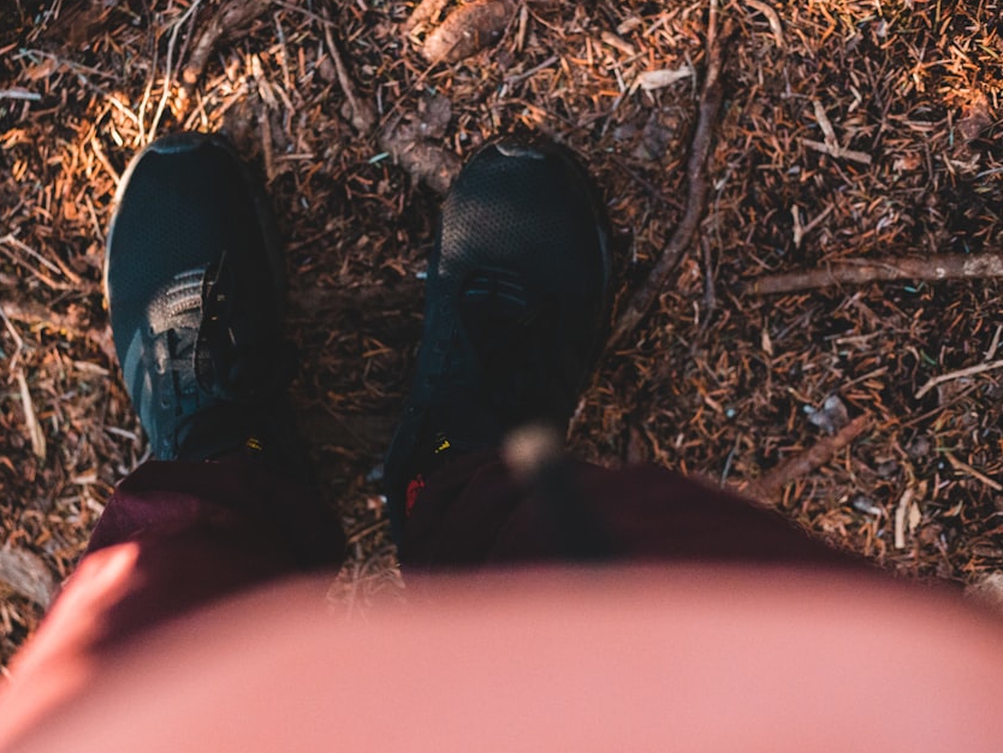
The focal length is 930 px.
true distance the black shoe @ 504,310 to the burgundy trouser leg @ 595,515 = 22.2 centimetres.
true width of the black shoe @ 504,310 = 11.3 centimetres.
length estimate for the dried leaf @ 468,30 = 6.4 centimetres.
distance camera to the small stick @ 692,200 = 56.3 centimetres.
